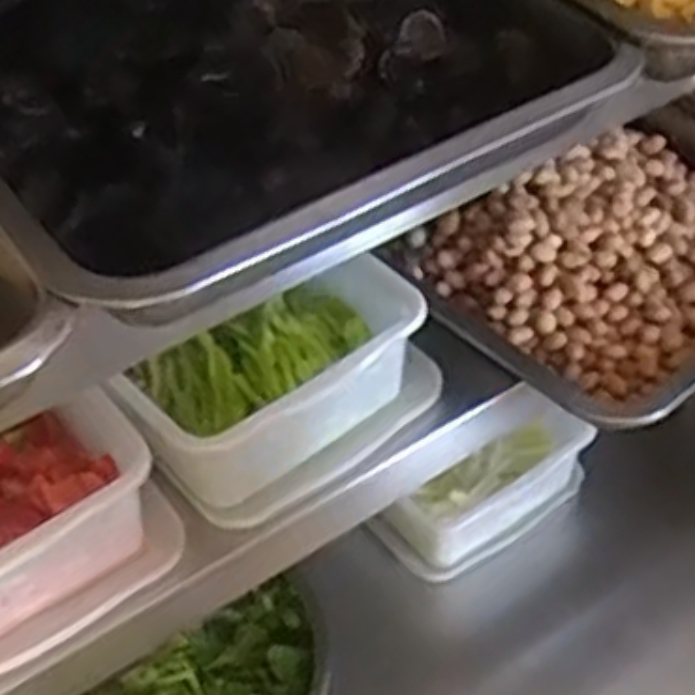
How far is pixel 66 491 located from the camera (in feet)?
1.968

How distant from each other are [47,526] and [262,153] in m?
0.241

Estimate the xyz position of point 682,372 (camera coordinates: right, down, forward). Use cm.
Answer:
(20.4, 1.6, 67.4)

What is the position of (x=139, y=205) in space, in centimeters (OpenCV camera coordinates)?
(-8.3, -5.6, 44.5)

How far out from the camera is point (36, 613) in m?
0.584

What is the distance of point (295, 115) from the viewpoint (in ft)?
1.502

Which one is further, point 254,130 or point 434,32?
point 434,32

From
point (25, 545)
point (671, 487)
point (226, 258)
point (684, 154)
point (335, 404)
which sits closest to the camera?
point (226, 258)

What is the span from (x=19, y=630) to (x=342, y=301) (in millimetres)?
270

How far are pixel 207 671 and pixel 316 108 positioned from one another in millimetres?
429

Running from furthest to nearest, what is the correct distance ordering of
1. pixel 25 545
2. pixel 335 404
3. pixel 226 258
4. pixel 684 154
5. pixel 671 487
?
pixel 671 487
pixel 684 154
pixel 335 404
pixel 25 545
pixel 226 258

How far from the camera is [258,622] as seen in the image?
2.513ft

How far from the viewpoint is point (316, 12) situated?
494mm

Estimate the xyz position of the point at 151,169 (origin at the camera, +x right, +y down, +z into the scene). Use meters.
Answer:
(-0.079, -0.071, 0.448)

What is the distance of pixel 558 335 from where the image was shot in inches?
26.95

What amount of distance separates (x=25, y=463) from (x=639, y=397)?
0.356 meters

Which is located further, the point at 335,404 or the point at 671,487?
the point at 671,487

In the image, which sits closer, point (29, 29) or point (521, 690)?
point (29, 29)

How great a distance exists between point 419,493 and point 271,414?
0.298 meters

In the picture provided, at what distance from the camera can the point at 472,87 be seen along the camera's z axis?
52.2cm

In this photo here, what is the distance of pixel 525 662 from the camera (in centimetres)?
78.9

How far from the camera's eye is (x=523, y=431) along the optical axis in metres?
0.899

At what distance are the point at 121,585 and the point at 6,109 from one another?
274mm
